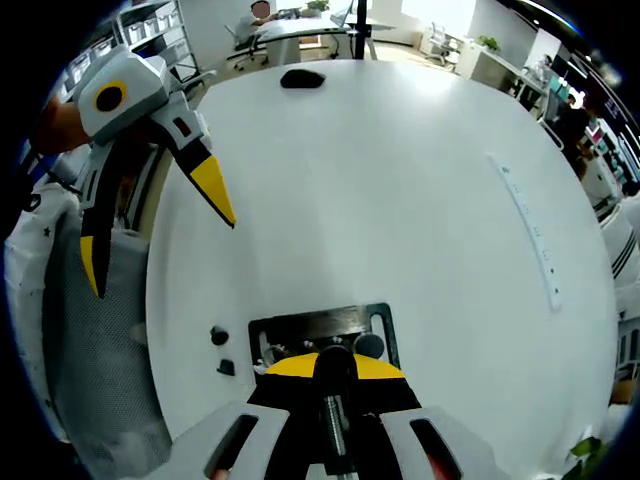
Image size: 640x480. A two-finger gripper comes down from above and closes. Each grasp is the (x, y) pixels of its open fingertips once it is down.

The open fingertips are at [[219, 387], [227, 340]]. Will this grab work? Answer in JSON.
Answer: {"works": false, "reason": "blocked"}

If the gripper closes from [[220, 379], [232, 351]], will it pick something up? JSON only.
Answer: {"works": true}

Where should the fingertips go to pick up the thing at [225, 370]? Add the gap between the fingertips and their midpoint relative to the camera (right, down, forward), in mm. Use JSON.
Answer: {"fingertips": [[214, 361], [244, 373]], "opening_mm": 36, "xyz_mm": [-103, 112, 177]}

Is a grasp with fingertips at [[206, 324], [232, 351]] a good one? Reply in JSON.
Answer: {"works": true}

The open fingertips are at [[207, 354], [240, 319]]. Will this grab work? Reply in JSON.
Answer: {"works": true}

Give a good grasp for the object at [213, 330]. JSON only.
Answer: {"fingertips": [[202, 327], [241, 344]]}

